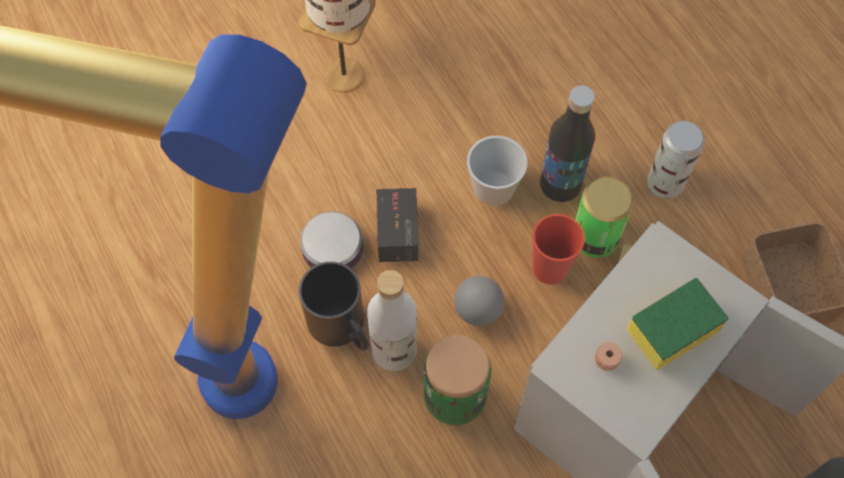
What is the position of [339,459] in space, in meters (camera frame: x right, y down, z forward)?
(-0.105, 0.281, 1.424)

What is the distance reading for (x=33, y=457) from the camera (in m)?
1.424

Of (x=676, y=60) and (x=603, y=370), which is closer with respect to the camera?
(x=603, y=370)

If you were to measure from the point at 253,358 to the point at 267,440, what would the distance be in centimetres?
12.0

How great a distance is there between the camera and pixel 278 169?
160.1 cm

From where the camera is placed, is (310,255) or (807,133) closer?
(310,255)

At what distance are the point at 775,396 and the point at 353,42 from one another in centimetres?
72.0

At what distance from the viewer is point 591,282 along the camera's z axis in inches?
60.14

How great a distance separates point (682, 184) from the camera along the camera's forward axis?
60.84 inches

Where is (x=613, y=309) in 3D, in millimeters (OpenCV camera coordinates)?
(215, 79, 1258)

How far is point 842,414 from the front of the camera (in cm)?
144.9

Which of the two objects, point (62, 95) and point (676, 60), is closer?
point (62, 95)

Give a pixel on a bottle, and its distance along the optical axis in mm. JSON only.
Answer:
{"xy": [392, 324], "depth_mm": 1334}

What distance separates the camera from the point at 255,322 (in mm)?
1308

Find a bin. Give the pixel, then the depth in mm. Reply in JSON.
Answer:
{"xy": [798, 270], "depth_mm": 1532}

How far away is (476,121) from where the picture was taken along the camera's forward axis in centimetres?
163.5

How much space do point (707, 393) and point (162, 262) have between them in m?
0.753

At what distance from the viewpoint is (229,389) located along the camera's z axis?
1.397 m

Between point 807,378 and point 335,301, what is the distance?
609 millimetres
